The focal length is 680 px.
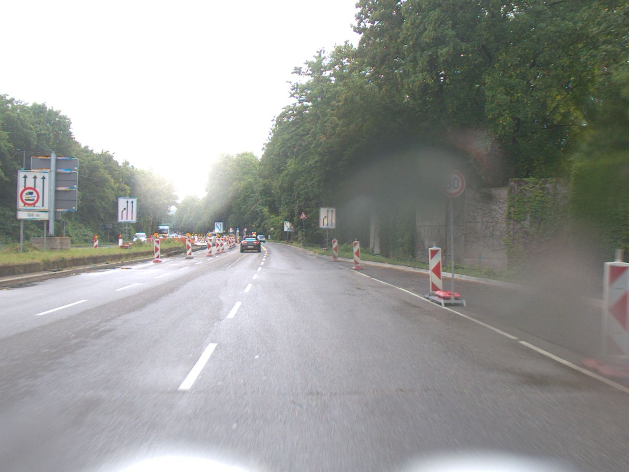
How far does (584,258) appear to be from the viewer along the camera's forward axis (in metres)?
20.8

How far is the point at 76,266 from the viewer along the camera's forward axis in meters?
28.8

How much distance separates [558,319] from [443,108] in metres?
22.0

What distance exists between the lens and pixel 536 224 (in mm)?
25900

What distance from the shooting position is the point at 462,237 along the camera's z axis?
3530 cm

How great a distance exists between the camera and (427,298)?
17371 mm

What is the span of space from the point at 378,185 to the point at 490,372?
56205mm

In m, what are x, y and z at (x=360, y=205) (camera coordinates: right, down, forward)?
(4.81, -2.98, 70.34)

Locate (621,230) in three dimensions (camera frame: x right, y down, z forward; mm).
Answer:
(9470, -162, 20802)

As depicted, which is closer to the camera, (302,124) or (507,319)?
(507,319)

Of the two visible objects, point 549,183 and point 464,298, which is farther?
point 549,183

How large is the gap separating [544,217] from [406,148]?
38.3ft

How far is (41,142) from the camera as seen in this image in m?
76.8

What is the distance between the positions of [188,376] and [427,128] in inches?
1371

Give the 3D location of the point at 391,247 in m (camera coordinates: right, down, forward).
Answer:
(5.78, 0.80, 50.98)

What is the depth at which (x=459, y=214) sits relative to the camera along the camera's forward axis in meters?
35.4

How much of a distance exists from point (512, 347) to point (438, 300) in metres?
6.64

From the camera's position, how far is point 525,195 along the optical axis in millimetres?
26082

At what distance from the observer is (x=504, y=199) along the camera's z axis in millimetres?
29787

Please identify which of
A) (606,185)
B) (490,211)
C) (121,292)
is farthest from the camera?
(490,211)

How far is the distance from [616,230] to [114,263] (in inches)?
925

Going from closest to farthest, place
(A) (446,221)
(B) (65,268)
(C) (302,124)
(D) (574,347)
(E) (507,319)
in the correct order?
(D) (574,347)
(E) (507,319)
(B) (65,268)
(A) (446,221)
(C) (302,124)

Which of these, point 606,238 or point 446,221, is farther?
point 446,221
